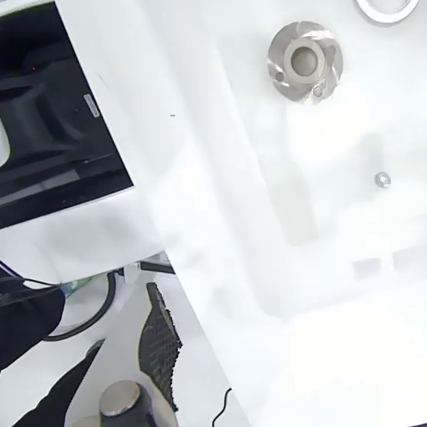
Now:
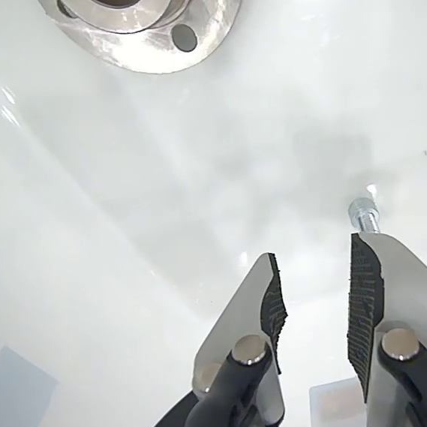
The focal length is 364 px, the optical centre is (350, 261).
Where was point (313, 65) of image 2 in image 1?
[364, 106]
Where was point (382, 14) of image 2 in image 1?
[393, 87]
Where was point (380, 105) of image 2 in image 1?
[392, 125]
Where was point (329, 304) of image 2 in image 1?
[363, 240]
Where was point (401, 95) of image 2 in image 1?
[401, 121]
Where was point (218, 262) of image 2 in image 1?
[307, 206]
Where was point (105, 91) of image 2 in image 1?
[280, 112]
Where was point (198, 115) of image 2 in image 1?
[315, 125]
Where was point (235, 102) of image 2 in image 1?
[331, 120]
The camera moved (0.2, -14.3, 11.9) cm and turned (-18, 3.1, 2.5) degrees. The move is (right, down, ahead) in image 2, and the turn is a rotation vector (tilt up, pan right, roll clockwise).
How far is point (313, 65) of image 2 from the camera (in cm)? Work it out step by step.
In image 1: (364, 106)
Lens distortion: small
Without the rotation = (364, 106) rotated by (18, -3.1, -2.5) degrees = (334, -56)
Parallax in y = -56 - 65 = -121 px
Pixels from centre = -56 - 261 = -317 px
Depth = (focal length × move down - pixels from centre × move ahead) / parallax = (364 × (-14.3) - (-317) × 11.9) / (-121) = (-5205.2 - (-3772.3)) / (-121) = -1432.9 / (-121) = 11.8 cm
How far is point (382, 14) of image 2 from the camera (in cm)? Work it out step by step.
In image 1: (393, 87)
Lens distortion: too large to triangulate
Depth by eye ≈ 11.0 cm
